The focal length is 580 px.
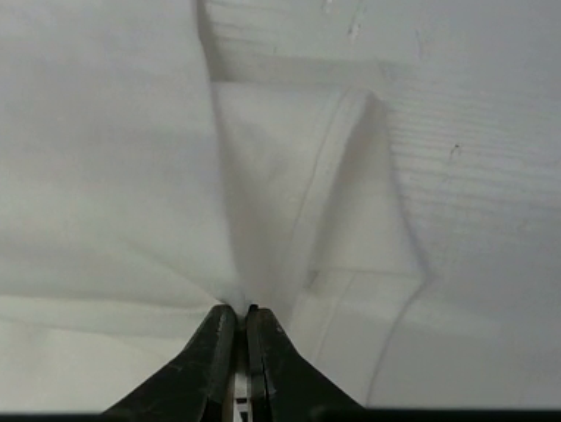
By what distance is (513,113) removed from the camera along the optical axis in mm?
179

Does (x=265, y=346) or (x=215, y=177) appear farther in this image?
(x=215, y=177)

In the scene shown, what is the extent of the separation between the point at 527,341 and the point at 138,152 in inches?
5.44

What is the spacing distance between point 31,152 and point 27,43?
0.03 metres

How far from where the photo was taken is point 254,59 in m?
0.18

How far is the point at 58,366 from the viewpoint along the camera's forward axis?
19.7 centimetres

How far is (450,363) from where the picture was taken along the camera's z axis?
0.628 ft

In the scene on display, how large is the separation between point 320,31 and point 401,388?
4.63 inches

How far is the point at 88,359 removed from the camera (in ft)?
0.64

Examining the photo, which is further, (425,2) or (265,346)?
(425,2)

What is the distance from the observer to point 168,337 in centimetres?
19.0

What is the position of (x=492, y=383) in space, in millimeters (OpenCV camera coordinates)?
(69, 57, 192)

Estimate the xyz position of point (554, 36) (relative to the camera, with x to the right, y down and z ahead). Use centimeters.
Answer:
(7.9, -5.1, 17.5)

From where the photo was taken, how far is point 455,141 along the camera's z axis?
0.18m

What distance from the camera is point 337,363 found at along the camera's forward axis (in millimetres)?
192

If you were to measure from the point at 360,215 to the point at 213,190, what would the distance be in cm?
4.7

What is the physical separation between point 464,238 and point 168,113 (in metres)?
0.10

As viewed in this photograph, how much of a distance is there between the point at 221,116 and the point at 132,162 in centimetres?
3.1

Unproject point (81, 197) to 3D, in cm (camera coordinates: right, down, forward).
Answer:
(-6.3, -0.4, 18.1)

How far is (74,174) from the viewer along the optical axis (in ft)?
0.59

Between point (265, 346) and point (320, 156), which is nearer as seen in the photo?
point (265, 346)
